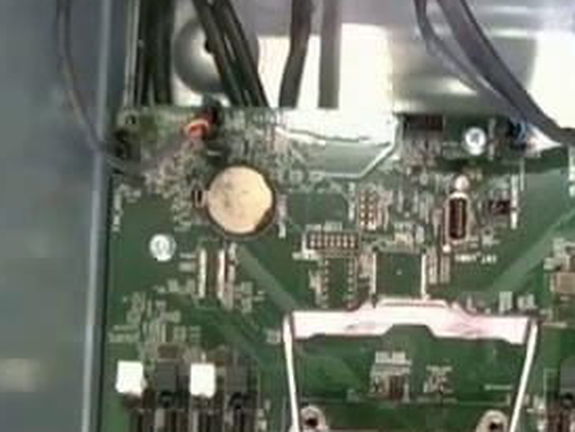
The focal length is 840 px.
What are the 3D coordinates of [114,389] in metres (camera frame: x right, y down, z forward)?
(-0.052, 0.052, 0.252)

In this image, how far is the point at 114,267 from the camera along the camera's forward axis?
26.2 centimetres

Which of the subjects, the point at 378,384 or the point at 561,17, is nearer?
the point at 378,384

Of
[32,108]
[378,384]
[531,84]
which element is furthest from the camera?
[531,84]

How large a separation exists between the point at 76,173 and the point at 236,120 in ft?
0.17

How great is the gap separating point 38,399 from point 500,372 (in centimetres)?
13.0

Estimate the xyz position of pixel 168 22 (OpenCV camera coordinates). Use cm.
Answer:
(-3.8, -6.3, 29.2)

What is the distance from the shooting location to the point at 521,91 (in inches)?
8.74

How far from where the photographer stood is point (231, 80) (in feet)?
0.92

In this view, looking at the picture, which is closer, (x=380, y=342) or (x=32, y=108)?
(x=32, y=108)

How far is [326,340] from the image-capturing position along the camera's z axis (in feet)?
0.82

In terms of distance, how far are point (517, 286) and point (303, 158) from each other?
3.01 inches

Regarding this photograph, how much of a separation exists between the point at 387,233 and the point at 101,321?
0.09 metres

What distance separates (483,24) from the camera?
280 millimetres

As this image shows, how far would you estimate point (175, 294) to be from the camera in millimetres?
258

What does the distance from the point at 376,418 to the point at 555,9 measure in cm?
14.7

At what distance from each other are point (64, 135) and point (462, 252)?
11.8cm

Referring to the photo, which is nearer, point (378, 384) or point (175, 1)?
point (378, 384)

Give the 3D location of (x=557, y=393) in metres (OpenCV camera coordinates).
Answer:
(0.077, 0.050, 0.227)

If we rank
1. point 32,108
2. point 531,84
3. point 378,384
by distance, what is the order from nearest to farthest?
point 32,108, point 378,384, point 531,84

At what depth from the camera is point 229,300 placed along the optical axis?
0.26 m

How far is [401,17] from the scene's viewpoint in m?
0.28

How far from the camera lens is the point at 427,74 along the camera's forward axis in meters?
0.28
